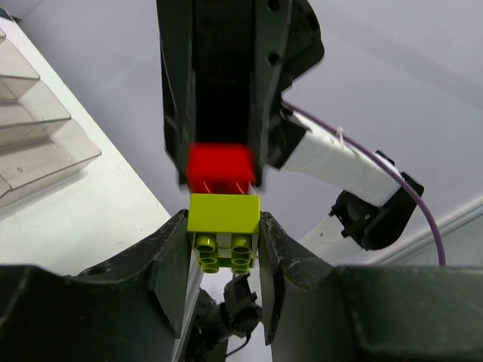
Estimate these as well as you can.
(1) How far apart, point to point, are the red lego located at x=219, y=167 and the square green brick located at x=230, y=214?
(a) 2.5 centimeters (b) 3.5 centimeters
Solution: (a)
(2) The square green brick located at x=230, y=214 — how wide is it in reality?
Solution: 1.8 centimeters.
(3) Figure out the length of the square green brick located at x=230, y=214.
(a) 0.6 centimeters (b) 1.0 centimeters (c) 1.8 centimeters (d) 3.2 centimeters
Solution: (d)
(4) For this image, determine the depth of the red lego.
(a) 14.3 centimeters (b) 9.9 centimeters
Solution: (a)
